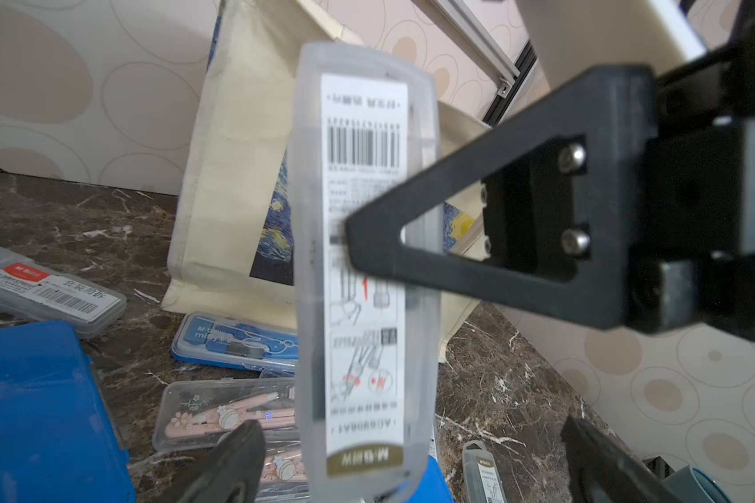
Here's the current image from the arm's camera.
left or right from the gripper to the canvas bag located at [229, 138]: left
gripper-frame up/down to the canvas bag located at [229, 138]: up by 6.7cm
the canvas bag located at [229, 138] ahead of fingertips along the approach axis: 18.2cm
